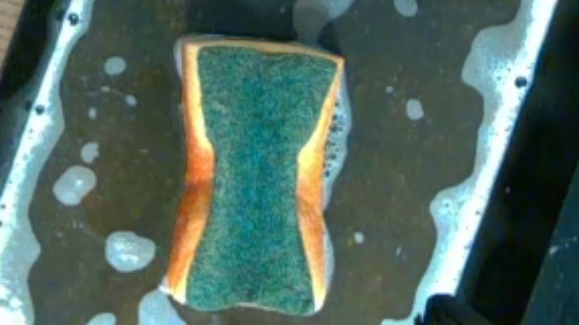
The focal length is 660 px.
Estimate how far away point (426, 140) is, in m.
0.25
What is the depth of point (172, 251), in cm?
22.8
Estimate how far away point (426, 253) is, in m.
0.25
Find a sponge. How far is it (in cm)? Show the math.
Position in the image: (255, 176)
Endpoints: (244, 306), (263, 40)
Apparent size = sqrt((263 - 244)**2 + (306 - 40)**2) = 267 px
Real size ~ 8.9 cm
Depth = focal length * real size / apparent size = 660 * 8.9 / 267 = 22.0 cm
